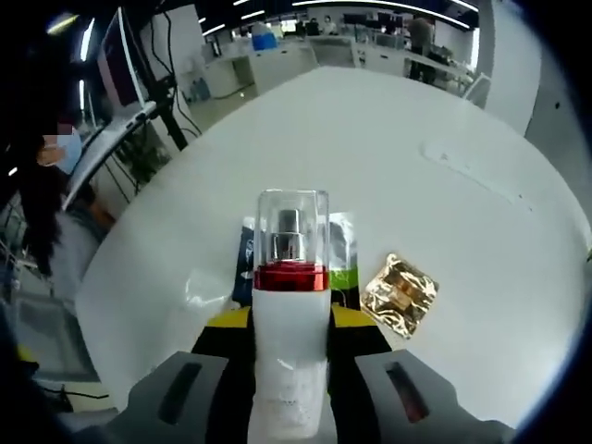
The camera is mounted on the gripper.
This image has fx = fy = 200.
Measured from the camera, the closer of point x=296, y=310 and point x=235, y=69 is point x=296, y=310.
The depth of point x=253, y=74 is 207.3 cm.
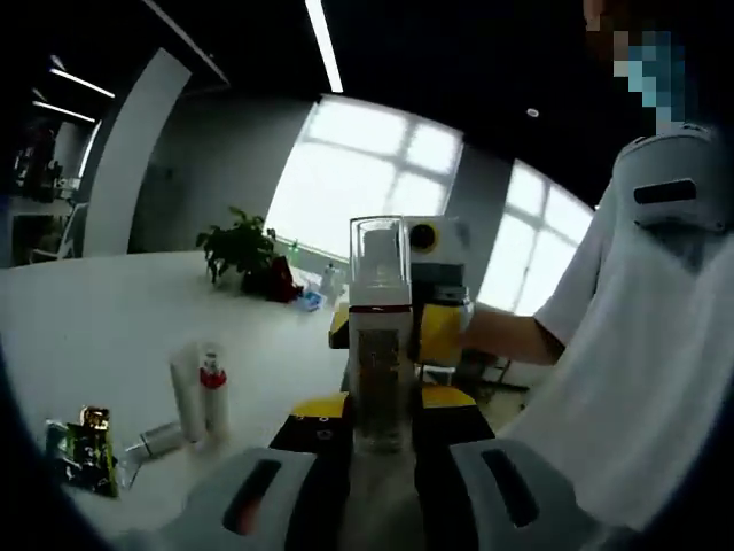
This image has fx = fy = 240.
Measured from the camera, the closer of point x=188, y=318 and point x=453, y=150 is point x=188, y=318.
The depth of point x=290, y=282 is 111.8 cm.
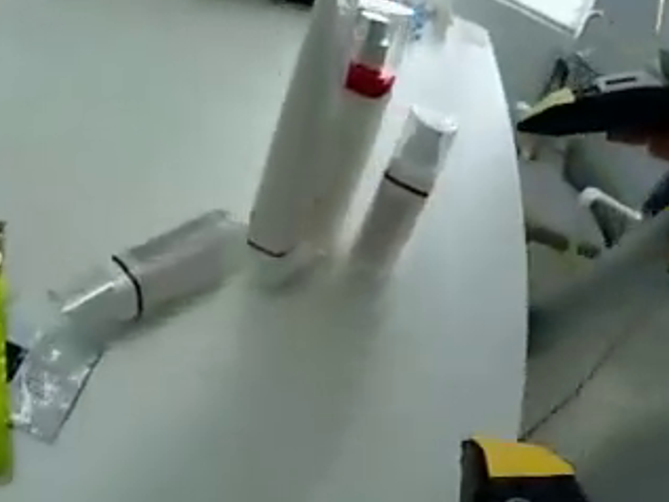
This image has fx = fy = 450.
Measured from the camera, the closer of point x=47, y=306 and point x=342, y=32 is point x=342, y=32.
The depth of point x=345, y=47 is 18.7 cm.
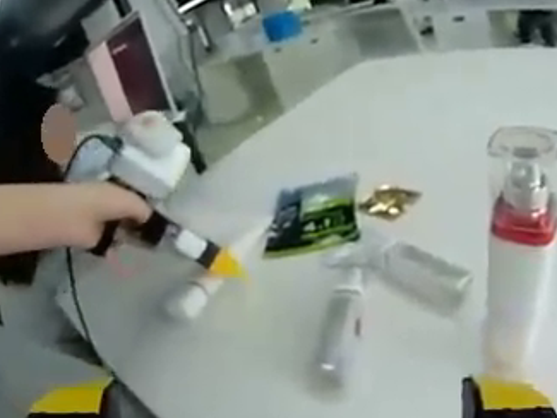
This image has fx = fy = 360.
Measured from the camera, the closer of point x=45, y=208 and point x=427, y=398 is point x=427, y=398.
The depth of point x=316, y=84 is 285.6 cm.
